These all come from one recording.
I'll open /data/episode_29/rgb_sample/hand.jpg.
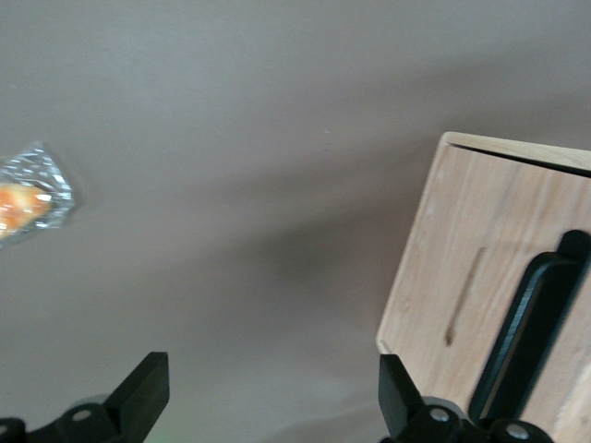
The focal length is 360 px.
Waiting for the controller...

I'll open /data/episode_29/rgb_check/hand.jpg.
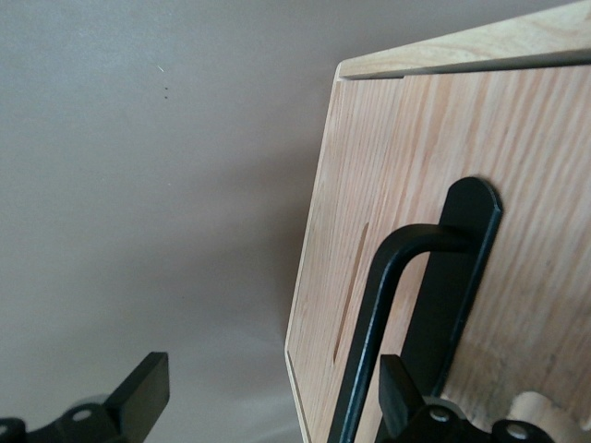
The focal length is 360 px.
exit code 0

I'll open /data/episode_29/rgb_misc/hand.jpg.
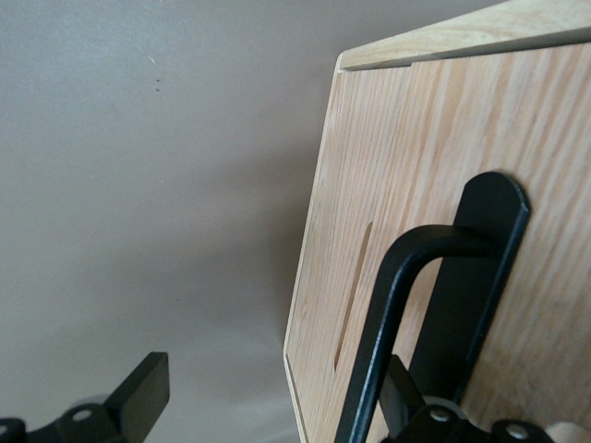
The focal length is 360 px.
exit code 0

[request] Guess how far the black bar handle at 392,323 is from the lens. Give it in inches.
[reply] 4.7
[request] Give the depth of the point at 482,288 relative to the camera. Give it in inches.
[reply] 4.8
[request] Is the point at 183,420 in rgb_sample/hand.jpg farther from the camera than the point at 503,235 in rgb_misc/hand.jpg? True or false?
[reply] True.
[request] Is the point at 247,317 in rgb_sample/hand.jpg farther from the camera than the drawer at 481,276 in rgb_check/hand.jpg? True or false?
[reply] True.
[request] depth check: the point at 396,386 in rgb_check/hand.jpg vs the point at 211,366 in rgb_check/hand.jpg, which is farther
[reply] point at 211,366 in rgb_check/hand.jpg
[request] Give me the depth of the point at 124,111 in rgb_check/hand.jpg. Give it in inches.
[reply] 12.6
